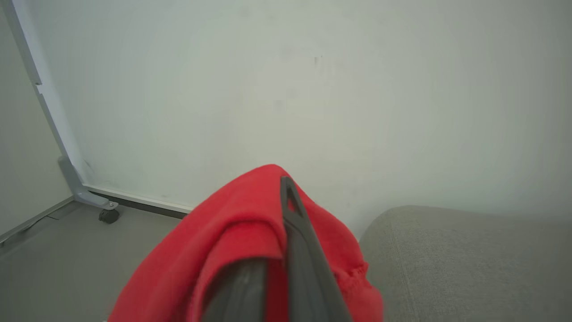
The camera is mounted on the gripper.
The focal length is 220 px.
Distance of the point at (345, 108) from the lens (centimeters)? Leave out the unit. 51.0
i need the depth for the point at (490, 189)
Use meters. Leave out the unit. 0.509
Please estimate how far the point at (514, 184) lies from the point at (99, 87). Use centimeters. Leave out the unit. 118.3
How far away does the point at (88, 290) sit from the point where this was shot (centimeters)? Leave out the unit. 58.6
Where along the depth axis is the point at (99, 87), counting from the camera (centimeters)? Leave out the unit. 65.2
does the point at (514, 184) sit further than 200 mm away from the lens Yes
